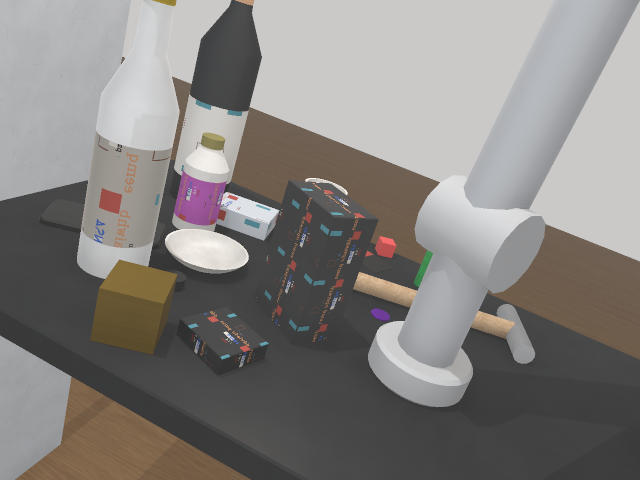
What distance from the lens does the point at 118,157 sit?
21.42 inches

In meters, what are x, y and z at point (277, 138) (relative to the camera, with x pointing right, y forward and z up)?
(-0.363, 4.774, 0.868)

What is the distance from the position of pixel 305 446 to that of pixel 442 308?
0.186m

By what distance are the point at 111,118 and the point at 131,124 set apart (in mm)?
20

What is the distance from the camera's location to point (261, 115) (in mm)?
5400

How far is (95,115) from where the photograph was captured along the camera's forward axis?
1013 millimetres

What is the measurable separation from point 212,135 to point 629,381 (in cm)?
64.7

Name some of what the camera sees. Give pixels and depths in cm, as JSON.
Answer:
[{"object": "bottle", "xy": [202, 185], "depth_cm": 72.9}, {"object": "bowl", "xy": [206, 250], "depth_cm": 71.7}]

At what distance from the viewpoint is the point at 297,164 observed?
4237 millimetres

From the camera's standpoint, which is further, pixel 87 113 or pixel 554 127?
pixel 87 113

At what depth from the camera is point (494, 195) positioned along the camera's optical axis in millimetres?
501

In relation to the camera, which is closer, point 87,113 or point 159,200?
point 159,200

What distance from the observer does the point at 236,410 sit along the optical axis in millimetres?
477

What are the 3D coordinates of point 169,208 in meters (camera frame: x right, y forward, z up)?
(-0.218, 0.809, 0.046)

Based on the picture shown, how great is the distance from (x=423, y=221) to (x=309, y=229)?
11.4 centimetres

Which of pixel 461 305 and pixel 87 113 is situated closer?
pixel 461 305

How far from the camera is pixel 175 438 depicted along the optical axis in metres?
1.497

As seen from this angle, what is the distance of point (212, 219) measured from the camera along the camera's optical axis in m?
0.762
